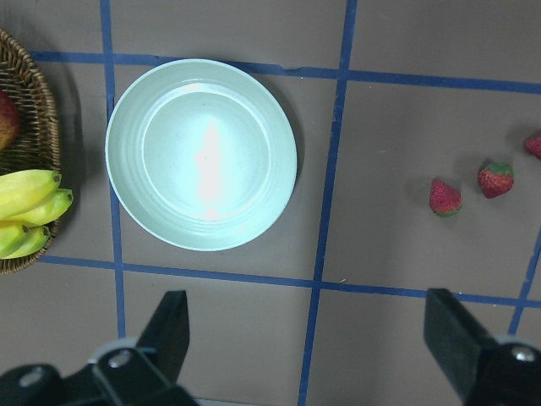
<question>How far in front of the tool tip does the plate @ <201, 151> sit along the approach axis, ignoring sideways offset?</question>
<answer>Roughly 270 millimetres.</answer>
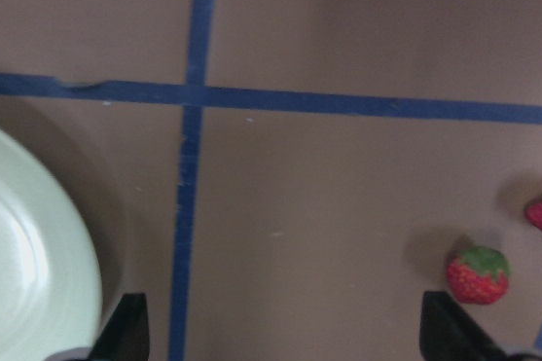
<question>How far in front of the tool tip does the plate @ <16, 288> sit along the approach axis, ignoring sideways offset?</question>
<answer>Roughly 69 millimetres.</answer>
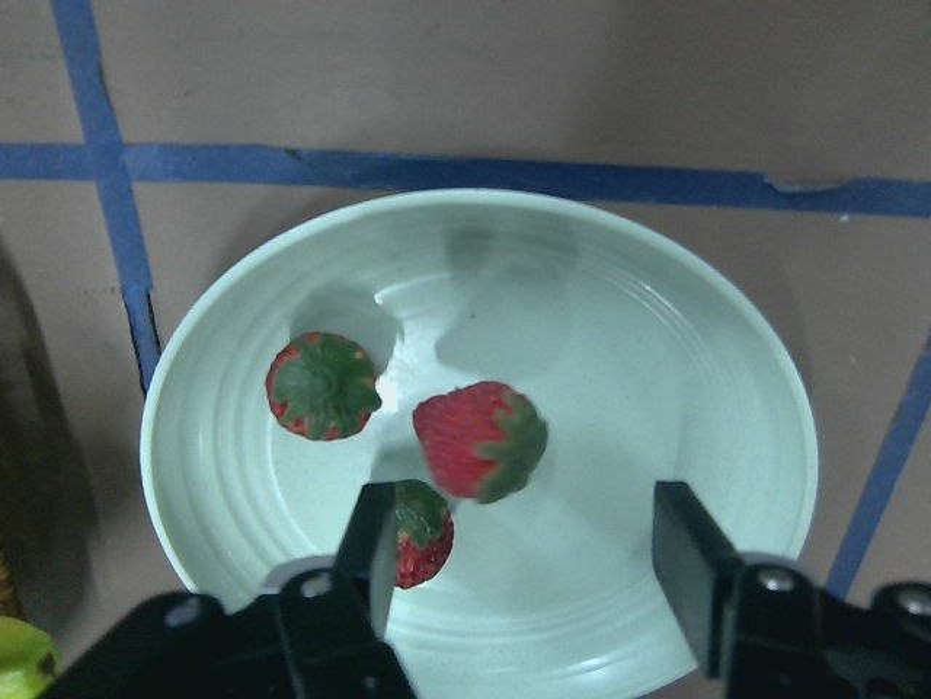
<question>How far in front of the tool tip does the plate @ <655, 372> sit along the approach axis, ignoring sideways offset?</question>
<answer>Roughly 43 millimetres.</answer>
